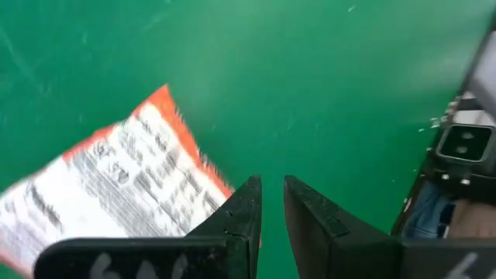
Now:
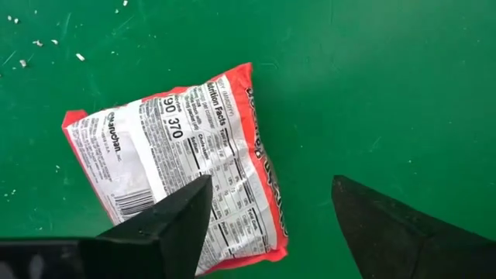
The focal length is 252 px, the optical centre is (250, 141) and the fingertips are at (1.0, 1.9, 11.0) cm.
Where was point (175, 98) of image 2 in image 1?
[105, 142]
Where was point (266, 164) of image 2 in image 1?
[215, 170]
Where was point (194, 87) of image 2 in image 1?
[120, 124]
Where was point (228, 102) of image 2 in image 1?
[161, 127]
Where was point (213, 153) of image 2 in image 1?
[166, 181]
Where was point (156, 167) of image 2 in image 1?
[112, 219]
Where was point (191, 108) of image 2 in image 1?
[127, 147]
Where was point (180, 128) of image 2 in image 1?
[124, 170]
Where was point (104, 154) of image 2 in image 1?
[40, 237]
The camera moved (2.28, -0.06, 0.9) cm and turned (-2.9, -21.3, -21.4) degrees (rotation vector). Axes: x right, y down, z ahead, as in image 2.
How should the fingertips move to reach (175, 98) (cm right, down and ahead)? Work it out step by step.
Match in image 1: (105, 142)
Lens distortion: small
Without the rotation = (105, 142) rotated by (2.9, 21.3, 21.4) degrees = (220, 99)
Shift in x = 220 - 175 = 45 px
Pixels from centre = 220 - 250 = -30 px
Depth = (focal length * move right - pixels from centre * move ahead) / shift = (252 * 2.28 - (-30) * 0.9) / 45 = (574.56 - (-27)) / 45 = 601.56 / 45 = 13.4 cm
Right of the camera = (x - centre x) * depth / focal length = (175 - 250) * 13.4 / 252 = -4.0 cm
Down from the camera = (y - centre y) * depth / focal length = (98 - 141) * 13.4 / 252 = -2.3 cm
From the fingertips = (right, down, depth) - fingertips = (-4.0, -2.3, 13.4) - (1.0, 1.9, 11.0) = (-5.0, -4.2, 2.4) cm
Between the fingers? no
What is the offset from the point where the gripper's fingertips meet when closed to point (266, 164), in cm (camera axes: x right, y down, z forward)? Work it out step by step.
Match in image 1: (215, 170)
Lens distortion: small
Without the rotation = (215, 170) rotated by (2.9, 21.3, 21.4) degrees = (302, 160)
Shift in x = 302 - 266 = 36 px
Pixels from centre = 302 - 250 = 52 px
Depth = (focal length * move right - pixels from centre * move ahead) / shift = (252 * 2.28 - 52 * 0.9) / 36 = (574.56 - 46.8) / 36 = 527.76 / 36 = 14.7 cm
Right of the camera = (x - centre x) * depth / focal length = (266 - 250) * 14.7 / 252 = 0.9 cm
Down from the camera = (y - centre y) * depth / focal length = (164 - 141) * 14.7 / 252 = 1.3 cm
From the fingertips = (right, down, depth) - fingertips = (0.9, 1.3, 14.7) - (1.0, 1.9, 11.0) = (-0.1, -0.6, 3.7) cm
Between the fingers? no
